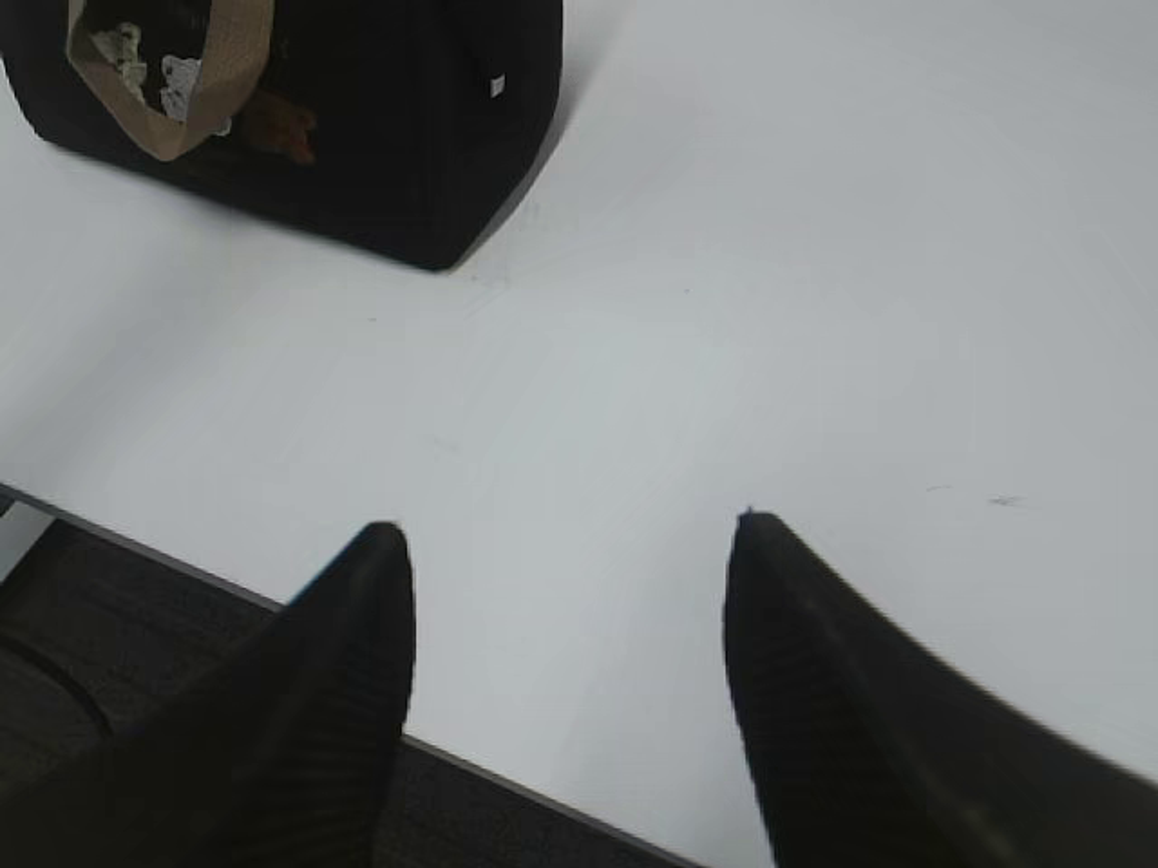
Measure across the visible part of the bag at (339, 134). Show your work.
Actual size ~ 26.6 cm
Opposite edges: (40, 134), (545, 134)
Size in the image = 545 - 40 = 505 px
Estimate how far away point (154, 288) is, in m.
0.425
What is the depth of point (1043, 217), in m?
0.470
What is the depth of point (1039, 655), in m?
0.334
